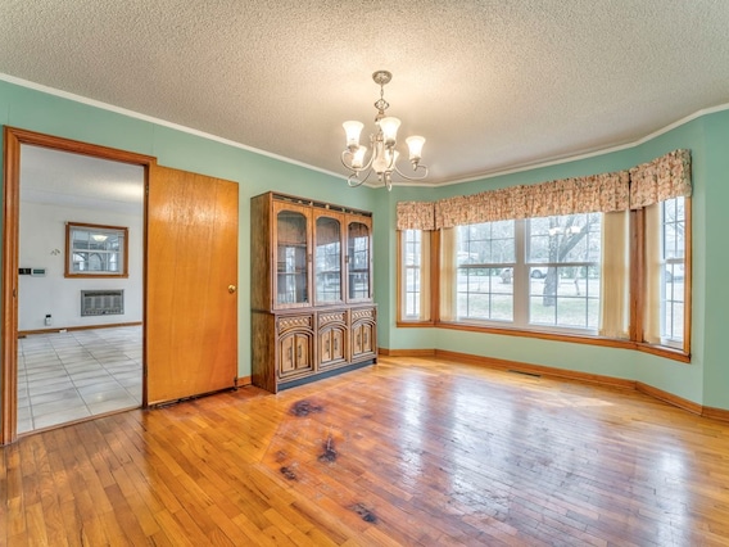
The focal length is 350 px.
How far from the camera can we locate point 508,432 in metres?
2.59

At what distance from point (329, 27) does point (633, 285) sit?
12.2 ft

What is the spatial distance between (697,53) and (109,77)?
12.7ft

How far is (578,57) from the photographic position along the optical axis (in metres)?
2.11

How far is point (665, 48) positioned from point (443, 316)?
3618 mm

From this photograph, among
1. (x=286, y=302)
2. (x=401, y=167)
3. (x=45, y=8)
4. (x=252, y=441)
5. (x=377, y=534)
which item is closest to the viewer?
(x=377, y=534)

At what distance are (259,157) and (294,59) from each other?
1891 millimetres

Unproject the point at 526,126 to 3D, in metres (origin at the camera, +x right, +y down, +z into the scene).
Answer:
(1.51, -1.36, 3.14)

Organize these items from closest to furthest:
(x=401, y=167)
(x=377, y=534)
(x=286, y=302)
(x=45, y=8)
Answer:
(x=377, y=534) → (x=45, y=8) → (x=286, y=302) → (x=401, y=167)

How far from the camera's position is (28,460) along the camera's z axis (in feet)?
7.70

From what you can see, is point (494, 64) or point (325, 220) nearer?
point (494, 64)

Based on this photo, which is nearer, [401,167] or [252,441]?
[252,441]

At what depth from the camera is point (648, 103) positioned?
8.78 ft

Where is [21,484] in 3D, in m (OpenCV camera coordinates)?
(-1.94, 1.20, 2.08)

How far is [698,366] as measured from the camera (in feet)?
9.20

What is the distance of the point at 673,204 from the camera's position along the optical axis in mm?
3169

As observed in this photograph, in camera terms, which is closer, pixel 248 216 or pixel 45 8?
pixel 45 8

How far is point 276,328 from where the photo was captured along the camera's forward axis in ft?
11.7

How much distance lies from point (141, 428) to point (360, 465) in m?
1.81

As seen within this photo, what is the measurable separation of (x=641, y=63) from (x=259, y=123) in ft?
9.68

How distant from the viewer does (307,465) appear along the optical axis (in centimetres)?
222

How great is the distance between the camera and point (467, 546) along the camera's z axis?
4.98 feet

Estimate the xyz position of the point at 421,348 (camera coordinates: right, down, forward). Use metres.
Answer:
(0.85, 1.10, 5.05)
